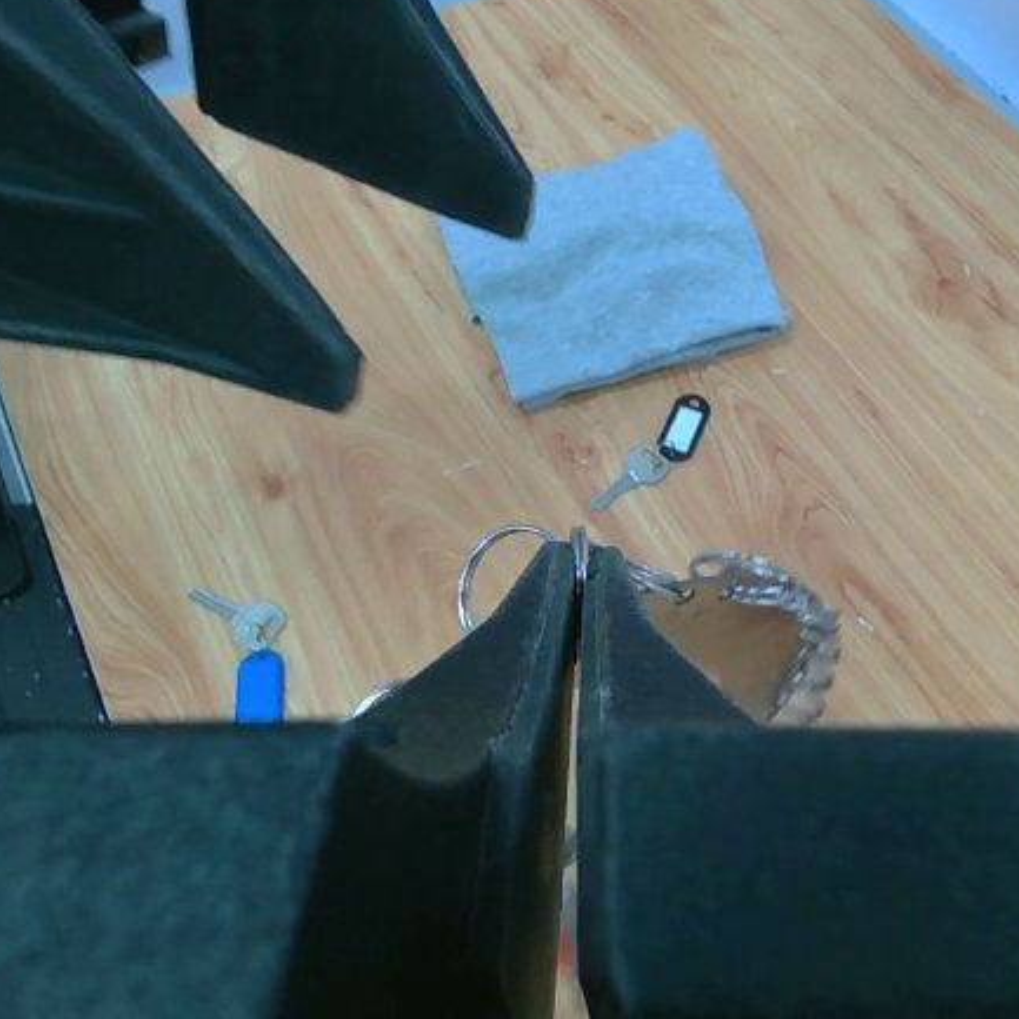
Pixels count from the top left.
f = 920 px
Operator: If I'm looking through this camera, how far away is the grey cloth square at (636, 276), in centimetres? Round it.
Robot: 55 centimetres
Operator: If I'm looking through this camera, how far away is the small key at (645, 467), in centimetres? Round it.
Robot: 52 centimetres
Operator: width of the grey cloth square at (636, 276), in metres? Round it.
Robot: 0.19 metres
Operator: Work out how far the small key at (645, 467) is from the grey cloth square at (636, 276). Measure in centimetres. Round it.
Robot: 12 centimetres
